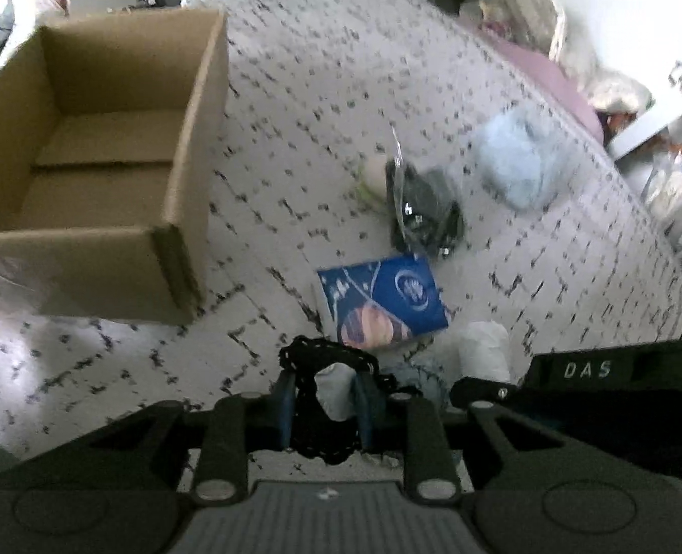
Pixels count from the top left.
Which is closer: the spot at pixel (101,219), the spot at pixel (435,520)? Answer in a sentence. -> The spot at pixel (101,219) and the spot at pixel (435,520) differ in depth, and the closer of them is the spot at pixel (435,520).
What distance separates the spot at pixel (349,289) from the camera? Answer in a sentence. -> The camera depth at the spot at pixel (349,289) is 0.213 meters.
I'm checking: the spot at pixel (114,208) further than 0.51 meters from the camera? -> No
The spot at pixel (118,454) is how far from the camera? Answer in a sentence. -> The range from the camera to the spot at pixel (118,454) is 0.060 meters.
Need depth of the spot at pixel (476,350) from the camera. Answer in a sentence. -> The camera depth at the spot at pixel (476,350) is 0.205 meters.
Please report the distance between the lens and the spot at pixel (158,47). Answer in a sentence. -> The distance between the camera and the spot at pixel (158,47) comes out to 0.215 meters.
